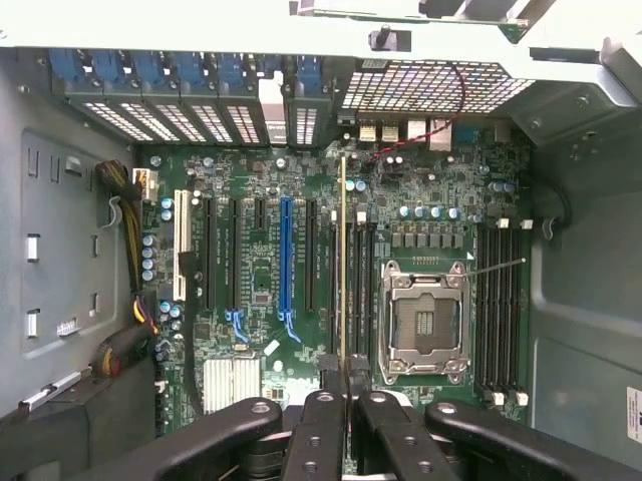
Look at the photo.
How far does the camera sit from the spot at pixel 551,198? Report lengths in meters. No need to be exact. 0.31 meters.
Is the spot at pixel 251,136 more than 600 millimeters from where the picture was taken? No.
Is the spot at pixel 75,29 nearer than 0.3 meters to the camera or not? Yes.
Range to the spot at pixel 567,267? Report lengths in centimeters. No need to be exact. 30 centimeters.
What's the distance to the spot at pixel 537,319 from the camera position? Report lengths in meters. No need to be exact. 0.33 meters.
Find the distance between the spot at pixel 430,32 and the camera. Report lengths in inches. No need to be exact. 7 inches.
